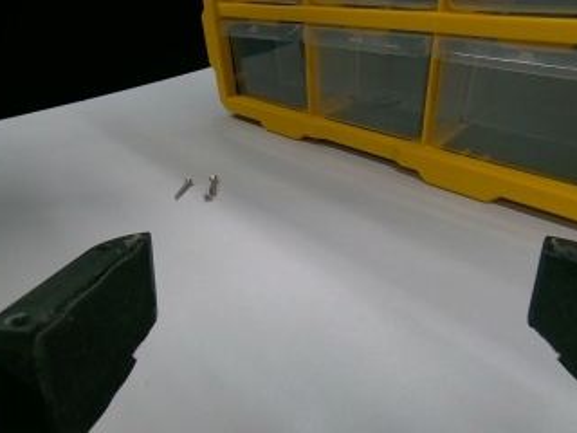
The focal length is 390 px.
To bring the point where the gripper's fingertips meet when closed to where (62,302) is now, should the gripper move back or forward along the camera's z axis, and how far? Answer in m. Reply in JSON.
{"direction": "back", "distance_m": 0.051}

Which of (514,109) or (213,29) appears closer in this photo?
(514,109)

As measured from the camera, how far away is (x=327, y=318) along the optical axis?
0.199 metres

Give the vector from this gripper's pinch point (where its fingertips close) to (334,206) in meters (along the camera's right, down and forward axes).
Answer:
(0.021, -0.014, 0.174)

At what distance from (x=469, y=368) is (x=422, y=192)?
150mm

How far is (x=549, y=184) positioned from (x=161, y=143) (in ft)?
1.151

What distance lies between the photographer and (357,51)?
0.309m

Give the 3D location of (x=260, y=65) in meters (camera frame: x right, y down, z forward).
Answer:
(-0.028, -0.154, 0.401)

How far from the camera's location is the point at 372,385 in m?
0.166

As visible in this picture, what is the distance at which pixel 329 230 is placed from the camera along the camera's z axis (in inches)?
10.35

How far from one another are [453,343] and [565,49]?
170mm

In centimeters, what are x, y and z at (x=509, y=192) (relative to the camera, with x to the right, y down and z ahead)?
(14.9, -1.6, 25.8)

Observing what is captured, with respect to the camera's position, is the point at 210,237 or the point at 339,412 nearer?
the point at 339,412

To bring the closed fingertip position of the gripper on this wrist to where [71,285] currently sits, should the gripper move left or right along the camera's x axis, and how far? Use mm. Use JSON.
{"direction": "left", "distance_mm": 49}

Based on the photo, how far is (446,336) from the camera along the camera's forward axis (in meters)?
0.183

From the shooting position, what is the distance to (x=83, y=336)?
0.212 ft

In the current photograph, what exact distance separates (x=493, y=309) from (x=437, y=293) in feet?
0.090

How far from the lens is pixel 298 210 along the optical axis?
0.938ft

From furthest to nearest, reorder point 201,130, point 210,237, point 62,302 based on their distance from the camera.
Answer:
1. point 201,130
2. point 210,237
3. point 62,302

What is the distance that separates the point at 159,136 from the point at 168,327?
0.925 ft

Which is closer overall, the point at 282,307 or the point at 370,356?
the point at 370,356

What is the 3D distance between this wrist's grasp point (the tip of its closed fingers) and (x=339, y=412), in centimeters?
8.7

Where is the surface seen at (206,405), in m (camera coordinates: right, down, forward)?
(-0.035, 0.080, 0.167)

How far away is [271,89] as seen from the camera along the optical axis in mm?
406

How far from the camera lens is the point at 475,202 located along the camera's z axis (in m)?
0.272

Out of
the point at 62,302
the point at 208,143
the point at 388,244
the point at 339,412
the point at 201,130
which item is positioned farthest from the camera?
the point at 201,130

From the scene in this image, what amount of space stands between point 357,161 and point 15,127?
43.0cm
